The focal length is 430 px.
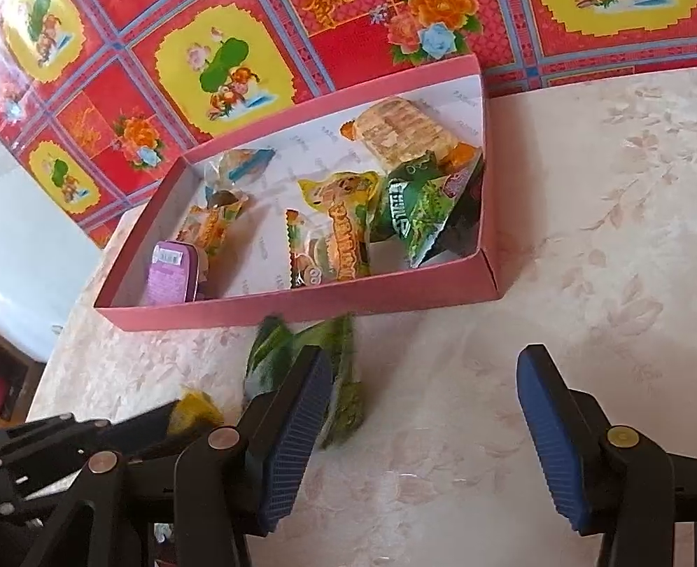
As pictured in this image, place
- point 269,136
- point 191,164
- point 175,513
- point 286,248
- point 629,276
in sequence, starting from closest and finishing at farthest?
point 175,513, point 629,276, point 286,248, point 269,136, point 191,164

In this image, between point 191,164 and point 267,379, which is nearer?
point 267,379

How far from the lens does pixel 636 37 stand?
0.20 m

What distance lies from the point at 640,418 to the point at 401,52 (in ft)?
0.85

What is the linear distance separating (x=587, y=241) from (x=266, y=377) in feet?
0.49

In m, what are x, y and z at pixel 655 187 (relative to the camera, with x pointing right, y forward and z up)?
(0.142, 0.160, 0.043)

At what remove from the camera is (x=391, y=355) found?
7.28 inches

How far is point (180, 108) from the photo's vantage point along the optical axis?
1.096 ft

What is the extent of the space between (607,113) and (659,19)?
0.278ft

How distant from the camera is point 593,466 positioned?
2.60 inches

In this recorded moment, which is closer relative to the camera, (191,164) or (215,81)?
(215,81)

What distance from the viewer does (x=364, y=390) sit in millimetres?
182

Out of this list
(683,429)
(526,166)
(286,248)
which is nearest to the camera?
(683,429)

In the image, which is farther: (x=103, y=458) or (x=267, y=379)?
(x=267, y=379)

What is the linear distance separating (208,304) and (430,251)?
12.1cm

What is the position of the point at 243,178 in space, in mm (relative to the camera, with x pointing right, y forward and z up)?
(-89, 346, 85)

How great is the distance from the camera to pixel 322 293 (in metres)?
0.19

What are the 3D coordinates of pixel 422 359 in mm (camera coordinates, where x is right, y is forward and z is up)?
(30, 177, -32)

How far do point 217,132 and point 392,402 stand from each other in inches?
11.31

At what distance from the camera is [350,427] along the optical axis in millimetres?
172

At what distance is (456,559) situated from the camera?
0.12 meters

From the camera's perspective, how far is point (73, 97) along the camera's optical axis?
33.6 centimetres

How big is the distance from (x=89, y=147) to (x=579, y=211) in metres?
0.46
